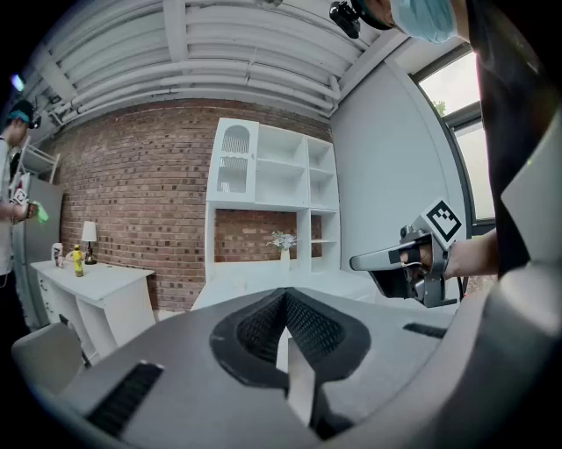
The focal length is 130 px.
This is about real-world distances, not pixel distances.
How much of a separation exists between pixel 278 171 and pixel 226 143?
46.6cm

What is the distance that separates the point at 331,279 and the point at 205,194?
1197 mm

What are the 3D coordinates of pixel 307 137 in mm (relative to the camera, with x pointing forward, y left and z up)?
(1050, -221, 769)

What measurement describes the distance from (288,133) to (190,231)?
3.839 feet

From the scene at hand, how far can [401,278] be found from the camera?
156mm

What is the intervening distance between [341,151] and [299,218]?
3.037ft

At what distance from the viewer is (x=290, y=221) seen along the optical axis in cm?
126.5

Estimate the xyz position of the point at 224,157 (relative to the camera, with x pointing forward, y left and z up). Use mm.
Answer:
(791, 392, 442)

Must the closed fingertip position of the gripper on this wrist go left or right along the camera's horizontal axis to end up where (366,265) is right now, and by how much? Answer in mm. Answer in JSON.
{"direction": "right", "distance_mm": 118}

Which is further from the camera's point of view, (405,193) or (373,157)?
(373,157)

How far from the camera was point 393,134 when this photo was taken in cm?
74.0

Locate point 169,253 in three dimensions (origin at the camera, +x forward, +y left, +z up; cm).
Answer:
(89.2, 94.3, -25.8)

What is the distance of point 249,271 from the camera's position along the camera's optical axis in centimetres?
103.1

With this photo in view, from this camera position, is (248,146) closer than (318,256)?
Yes

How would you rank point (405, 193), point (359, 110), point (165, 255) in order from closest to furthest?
point (405, 193) < point (165, 255) < point (359, 110)

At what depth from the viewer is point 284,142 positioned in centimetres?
110.7

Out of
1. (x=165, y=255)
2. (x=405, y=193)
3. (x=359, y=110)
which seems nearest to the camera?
(x=405, y=193)

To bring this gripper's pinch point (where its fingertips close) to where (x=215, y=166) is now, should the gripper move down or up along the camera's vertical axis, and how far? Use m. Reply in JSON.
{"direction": "up", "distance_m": 0.424}

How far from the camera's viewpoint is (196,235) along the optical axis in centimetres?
98.4

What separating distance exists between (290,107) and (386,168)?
139.6 cm

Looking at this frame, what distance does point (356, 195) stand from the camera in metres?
1.085

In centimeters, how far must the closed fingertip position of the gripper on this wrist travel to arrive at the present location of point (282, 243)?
87.5

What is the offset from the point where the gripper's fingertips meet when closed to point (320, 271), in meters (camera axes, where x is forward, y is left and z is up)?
(0.932, -0.308, -0.350)

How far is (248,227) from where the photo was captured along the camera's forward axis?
1131 millimetres

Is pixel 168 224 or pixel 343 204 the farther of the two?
pixel 343 204

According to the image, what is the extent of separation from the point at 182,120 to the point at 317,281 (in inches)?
75.66

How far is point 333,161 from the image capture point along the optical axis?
112.2 centimetres
